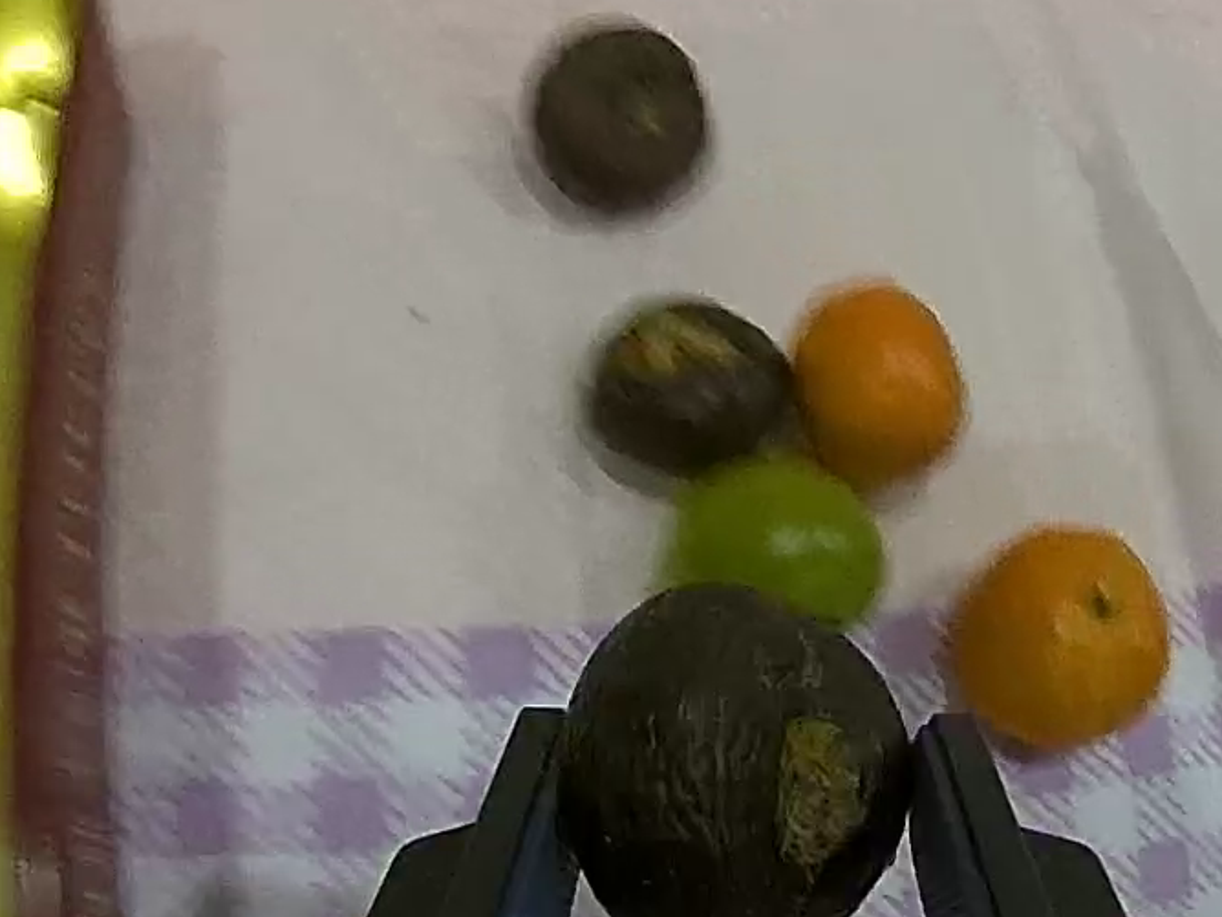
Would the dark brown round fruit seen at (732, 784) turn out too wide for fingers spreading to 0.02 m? Yes.
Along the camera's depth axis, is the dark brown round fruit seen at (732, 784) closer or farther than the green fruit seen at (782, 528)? Closer.
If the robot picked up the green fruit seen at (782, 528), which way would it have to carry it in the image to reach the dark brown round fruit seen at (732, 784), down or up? Down.
